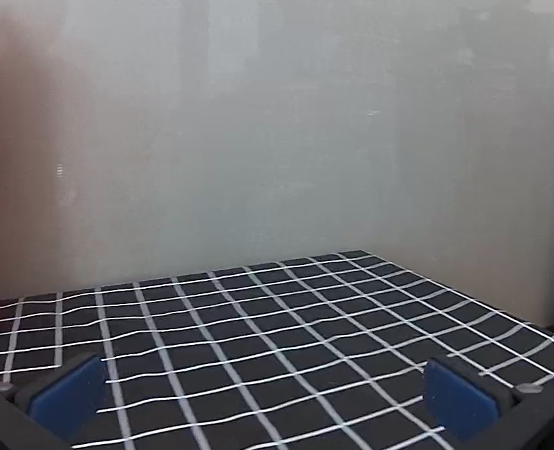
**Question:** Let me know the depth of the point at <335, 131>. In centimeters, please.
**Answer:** 67.0cm.

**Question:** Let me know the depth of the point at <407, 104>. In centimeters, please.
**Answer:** 71.3cm.

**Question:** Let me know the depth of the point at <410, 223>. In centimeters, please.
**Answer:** 75.2cm.

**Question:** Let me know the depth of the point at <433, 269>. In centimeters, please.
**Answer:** 79.1cm.

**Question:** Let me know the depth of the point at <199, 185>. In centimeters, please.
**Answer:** 60.7cm.

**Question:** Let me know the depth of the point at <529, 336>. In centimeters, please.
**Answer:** 41.1cm.

